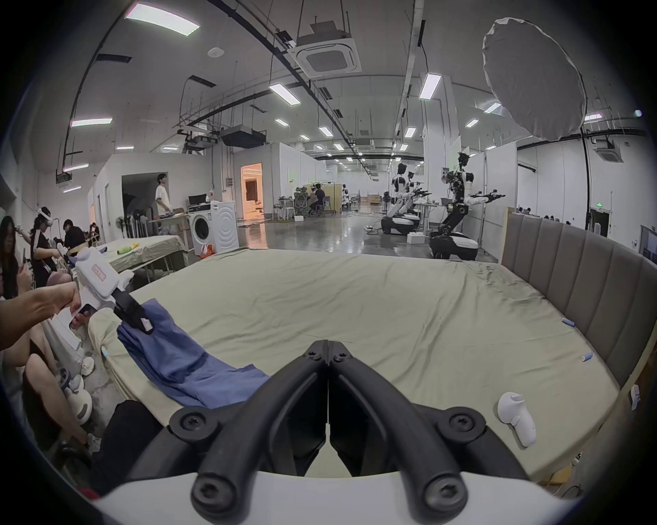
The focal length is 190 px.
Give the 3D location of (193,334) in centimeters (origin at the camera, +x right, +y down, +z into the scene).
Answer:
(-38.8, 20.7, 45.1)

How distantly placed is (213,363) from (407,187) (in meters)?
4.32

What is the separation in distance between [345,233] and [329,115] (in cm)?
455.4

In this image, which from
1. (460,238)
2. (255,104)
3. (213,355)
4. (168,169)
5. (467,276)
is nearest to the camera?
(213,355)

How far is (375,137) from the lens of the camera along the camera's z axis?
7.57 metres

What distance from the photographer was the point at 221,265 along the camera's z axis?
3.398ft

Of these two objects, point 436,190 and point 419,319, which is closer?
point 419,319

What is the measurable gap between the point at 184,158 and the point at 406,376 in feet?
28.38

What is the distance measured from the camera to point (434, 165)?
5000 millimetres

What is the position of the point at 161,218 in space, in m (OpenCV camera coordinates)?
(-3.153, -0.842, 2.739)

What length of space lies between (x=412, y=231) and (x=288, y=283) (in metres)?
3.76

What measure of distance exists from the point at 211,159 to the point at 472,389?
9.29 metres

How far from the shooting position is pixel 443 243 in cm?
228.0

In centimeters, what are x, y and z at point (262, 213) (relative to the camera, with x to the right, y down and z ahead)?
(-272.7, -205.6, 767.7)

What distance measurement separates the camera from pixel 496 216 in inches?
88.32

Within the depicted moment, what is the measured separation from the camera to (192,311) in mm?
560

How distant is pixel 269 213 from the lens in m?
7.50

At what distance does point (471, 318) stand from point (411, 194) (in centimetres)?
371.1

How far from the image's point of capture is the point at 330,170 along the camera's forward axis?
25.599 feet

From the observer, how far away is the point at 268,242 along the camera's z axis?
3732mm

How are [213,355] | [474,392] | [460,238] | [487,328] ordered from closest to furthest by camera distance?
[474,392]
[213,355]
[487,328]
[460,238]

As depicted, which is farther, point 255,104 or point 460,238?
point 255,104

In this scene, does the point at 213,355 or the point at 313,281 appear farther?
the point at 313,281
